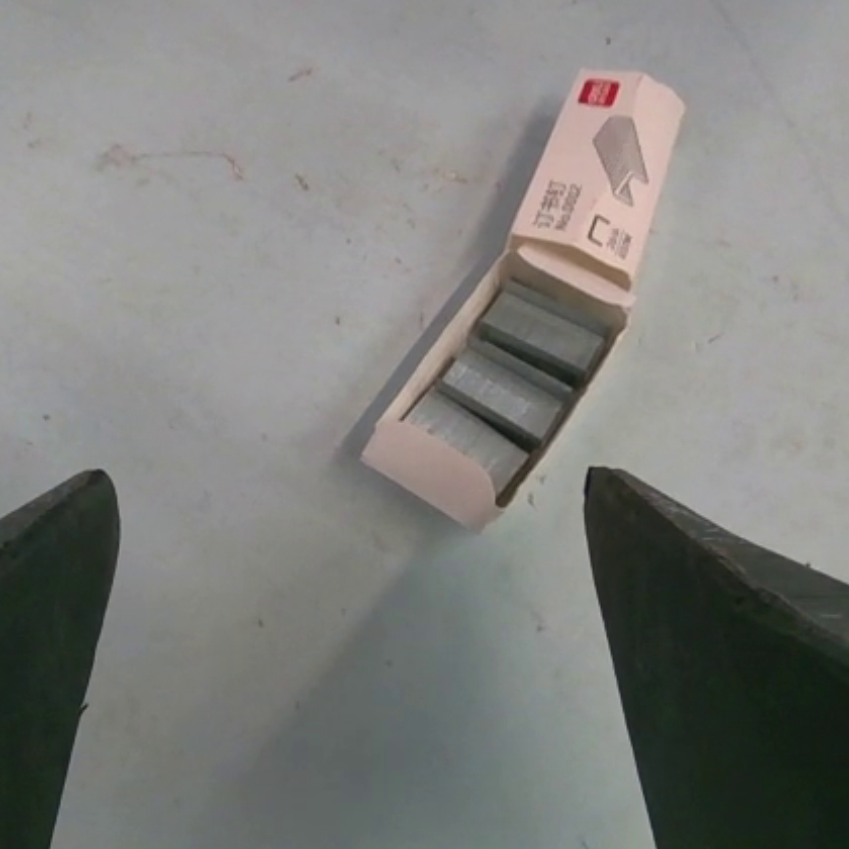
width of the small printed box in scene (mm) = 32
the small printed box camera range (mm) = 187
